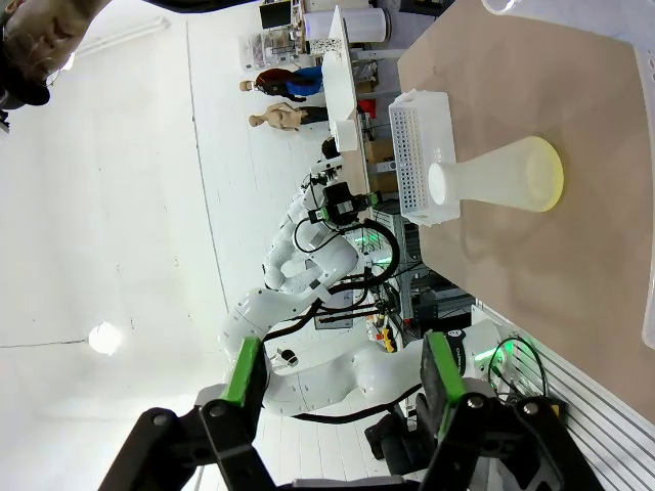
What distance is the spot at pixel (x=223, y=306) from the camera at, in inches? 174.2 in.
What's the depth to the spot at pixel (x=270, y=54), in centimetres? 402.3 cm.
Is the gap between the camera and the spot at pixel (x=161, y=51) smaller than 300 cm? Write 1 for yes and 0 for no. 0
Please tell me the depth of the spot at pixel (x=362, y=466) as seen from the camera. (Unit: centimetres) 295.6 cm.
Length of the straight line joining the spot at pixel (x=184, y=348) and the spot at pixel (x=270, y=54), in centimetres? 384.1 cm.
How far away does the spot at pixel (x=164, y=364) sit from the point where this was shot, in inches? 174.6 in.
